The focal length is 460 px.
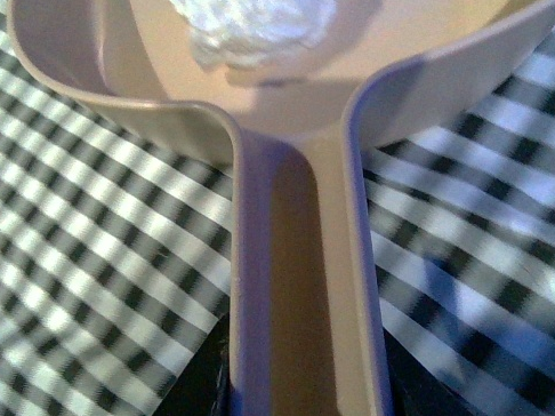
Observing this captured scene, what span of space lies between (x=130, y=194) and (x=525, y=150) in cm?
16.3

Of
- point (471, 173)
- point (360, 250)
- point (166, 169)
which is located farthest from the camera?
point (166, 169)

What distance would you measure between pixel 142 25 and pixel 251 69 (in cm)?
5.7

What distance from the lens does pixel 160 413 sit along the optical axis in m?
0.07

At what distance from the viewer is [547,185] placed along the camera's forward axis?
15.5 cm

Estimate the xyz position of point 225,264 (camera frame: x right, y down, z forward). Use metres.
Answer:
(-0.021, 0.023, 0.182)

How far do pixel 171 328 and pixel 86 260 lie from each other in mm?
58

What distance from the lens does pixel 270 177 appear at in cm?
10.9

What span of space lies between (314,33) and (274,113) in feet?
0.11

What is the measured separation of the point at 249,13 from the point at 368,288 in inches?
5.26

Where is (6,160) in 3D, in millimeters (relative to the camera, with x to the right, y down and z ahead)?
(-151, -26, 247)

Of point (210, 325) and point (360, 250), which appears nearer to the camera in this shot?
point (360, 250)

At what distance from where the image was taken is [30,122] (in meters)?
0.25

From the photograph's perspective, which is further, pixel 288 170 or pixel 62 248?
pixel 62 248

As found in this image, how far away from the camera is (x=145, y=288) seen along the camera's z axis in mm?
192

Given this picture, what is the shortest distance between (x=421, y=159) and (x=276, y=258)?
9.3cm

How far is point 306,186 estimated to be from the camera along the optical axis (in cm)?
10.9

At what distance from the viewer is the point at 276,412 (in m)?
0.09

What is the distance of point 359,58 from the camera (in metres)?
0.17

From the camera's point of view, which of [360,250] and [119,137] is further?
[119,137]

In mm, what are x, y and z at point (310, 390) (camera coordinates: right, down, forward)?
(6, 35, 87)

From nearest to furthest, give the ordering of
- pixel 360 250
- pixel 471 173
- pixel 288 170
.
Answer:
1. pixel 360 250
2. pixel 288 170
3. pixel 471 173

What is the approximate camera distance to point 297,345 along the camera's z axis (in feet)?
0.30
